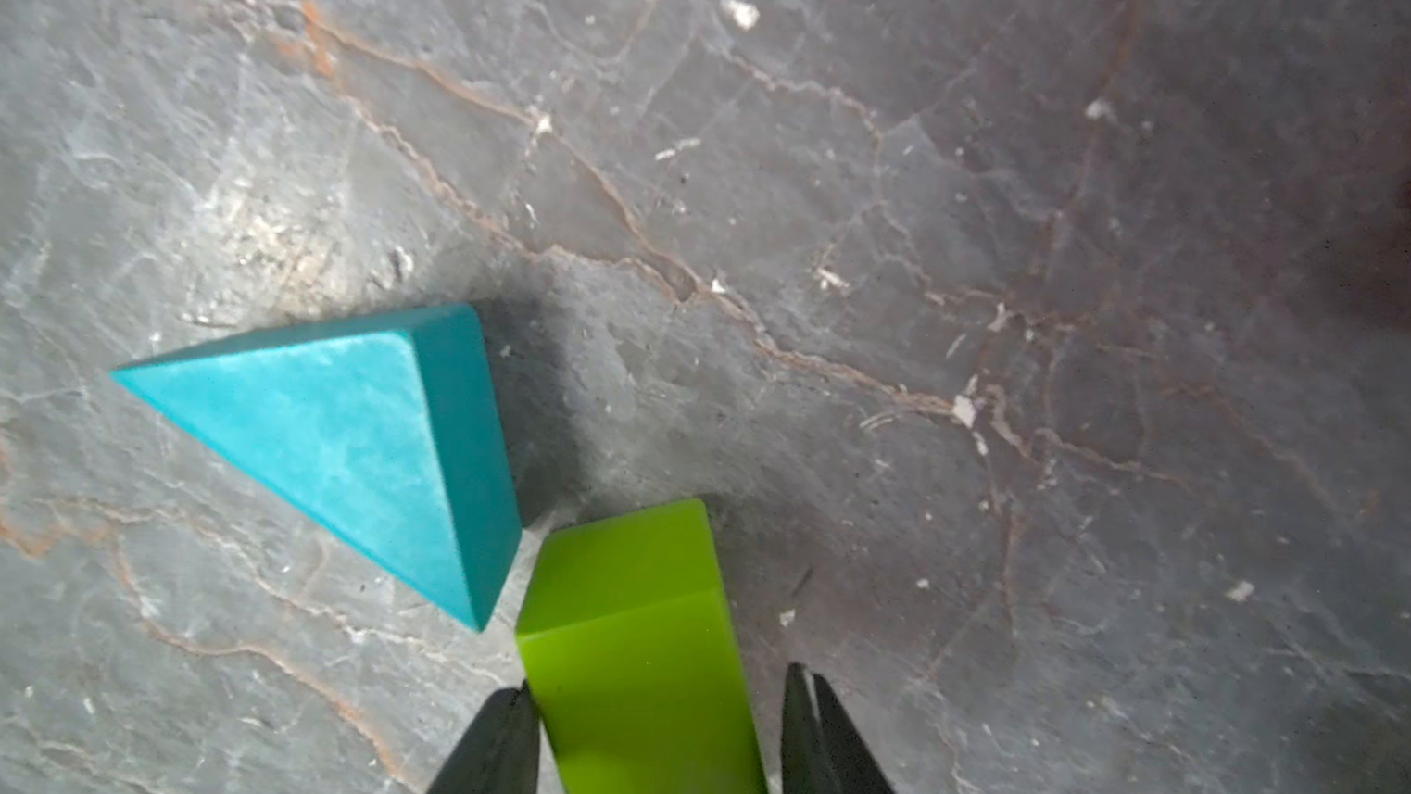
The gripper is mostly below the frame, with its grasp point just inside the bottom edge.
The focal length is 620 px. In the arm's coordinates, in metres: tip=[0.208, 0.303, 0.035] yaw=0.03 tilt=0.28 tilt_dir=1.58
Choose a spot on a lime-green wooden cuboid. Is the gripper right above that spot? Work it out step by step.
Lime-green wooden cuboid: at (632, 599)
Where the gripper would land: (674, 748)
Error right in the picture ≈ -0.006 m
Error up in the picture ≈ 0.024 m
Picture right, in the arm's axes = (cos(yaw), sin(yaw)) = (cos(0.03), sin(0.03)) = (1.000, 0.030)
Picture up, in the arm's axes = (-sin(yaw), cos(yaw)) = (-0.030, 1.000)
Move = error right × picture right + error up × picture up = -0.006 × (1.000, 0.030) + 0.024 × (-0.030, 1.000) = (-0.007, 0.024) m
Goal = tip + move = (0.208, 0.303) + (-0.007, 0.024) = (0.201, 0.327) m
Length of the move = √((-0.007)² + 0.024²) = 0.025 m
Lined up (within 0.02 m)? 0.025 ≥ 0.02, so no
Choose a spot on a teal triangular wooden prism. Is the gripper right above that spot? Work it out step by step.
Teal triangular wooden prism: at (360, 444)
Where the gripper would land: (674, 748)
Error right in the picture ≈ -0.042 m
Error up in the picture ≈ 0.046 m
Picture right, in the arm's axes = (cos(yaw), sin(yaw)) = (cos(0.03), sin(0.03)) = (1.000, 0.030)
Picture up, in the arm's axes = (-sin(yaw), cos(yaw)) = (-0.030, 1.000)
Move = error right × picture right + error up × picture up = -0.042 × (1.000, 0.030) + 0.046 × (-0.030, 1.000) = (-0.043, 0.045) m
Goal = tip + move = (0.208, 0.303) + (-0.043, 0.045) = (0.165, 0.348) m
Length of the move = √((-0.043)² + 0.045²) = 0.062 m
Lined up (within 0.02 m)? 0.062 ≥ 0.02, so no
